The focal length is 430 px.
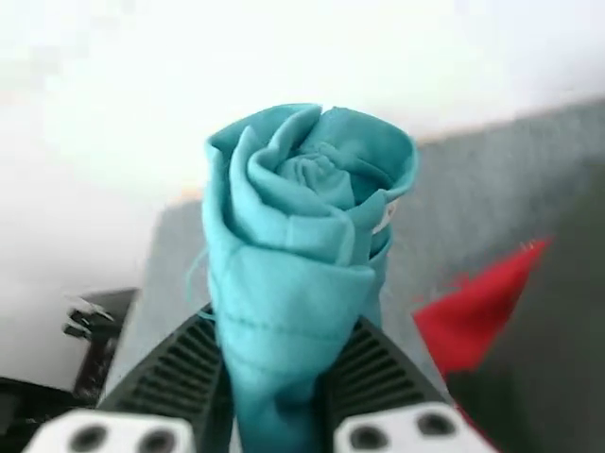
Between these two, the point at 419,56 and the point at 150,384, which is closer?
the point at 150,384

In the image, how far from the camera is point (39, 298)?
104.0 cm

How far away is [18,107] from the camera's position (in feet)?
1.56

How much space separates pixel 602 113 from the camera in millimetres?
316

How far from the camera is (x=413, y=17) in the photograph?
1.177 feet

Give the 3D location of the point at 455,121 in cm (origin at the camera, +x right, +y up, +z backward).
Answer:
(16.1, 10.2, -44.1)

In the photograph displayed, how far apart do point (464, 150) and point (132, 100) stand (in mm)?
338

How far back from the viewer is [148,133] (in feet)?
1.66

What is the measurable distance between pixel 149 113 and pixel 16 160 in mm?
225

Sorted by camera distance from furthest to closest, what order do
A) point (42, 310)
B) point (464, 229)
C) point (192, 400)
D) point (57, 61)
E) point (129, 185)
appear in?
point (42, 310), point (129, 185), point (57, 61), point (464, 229), point (192, 400)

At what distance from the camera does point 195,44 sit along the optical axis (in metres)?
0.39

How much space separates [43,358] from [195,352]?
1.29 metres

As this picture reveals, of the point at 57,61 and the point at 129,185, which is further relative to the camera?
the point at 129,185

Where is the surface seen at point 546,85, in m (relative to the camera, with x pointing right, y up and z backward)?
(0.226, 0.123, -0.390)

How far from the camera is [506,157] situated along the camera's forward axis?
0.34m

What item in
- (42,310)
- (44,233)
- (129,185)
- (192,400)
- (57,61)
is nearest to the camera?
(192,400)

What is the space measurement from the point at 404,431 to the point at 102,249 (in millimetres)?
811

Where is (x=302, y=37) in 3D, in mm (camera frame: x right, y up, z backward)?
(5, 163, -382)

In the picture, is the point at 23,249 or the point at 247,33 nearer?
the point at 247,33

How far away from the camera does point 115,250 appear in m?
0.79

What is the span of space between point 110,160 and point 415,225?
0.40 meters

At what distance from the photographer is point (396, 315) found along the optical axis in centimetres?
33.7

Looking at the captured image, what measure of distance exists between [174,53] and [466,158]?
279mm
